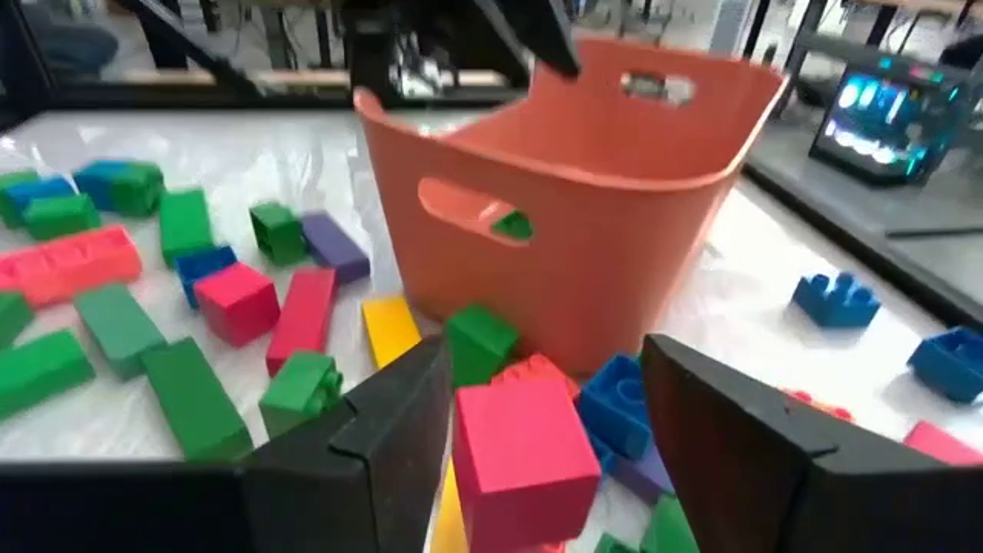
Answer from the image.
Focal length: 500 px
Question: If the small pink block seen at (926, 438) were nudged slightly to the left from the camera's view, would the small pink block seen at (926, 438) and the small red square block seen at (237, 292) end up closer together or further apart?
Answer: Closer together

Question: In this photo, which edge of the small red square block seen at (237, 292) faces toward the small pink block seen at (926, 438): right or left?
Answer: Right

Question: If you convert top-origin pixel y to y-up coordinates using y' = height - y, which has the smaller y', the small pink block seen at (926, 438) or the small red square block seen at (237, 292)?
Answer: The small pink block

